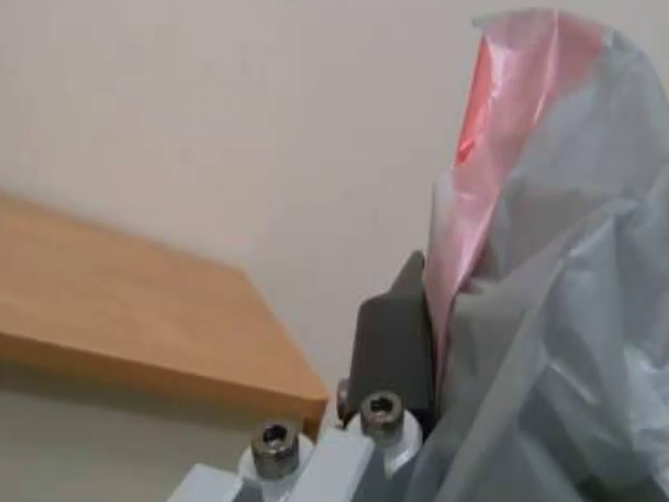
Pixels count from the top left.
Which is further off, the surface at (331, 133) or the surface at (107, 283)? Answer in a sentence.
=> That would be the surface at (331, 133).
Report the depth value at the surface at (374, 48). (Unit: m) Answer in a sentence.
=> The camera is 0.716 meters from the surface at (374, 48).
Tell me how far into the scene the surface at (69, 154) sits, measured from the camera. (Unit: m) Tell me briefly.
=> Looks like 0.607 meters.
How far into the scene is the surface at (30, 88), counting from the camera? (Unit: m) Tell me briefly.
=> Close to 0.588 meters.
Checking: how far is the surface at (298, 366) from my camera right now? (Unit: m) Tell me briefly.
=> Roughly 0.423 meters.
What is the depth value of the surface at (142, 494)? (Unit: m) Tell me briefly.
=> 0.358 meters from the camera.
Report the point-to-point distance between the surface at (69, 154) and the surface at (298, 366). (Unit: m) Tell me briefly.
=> Somewhere around 0.339 meters.
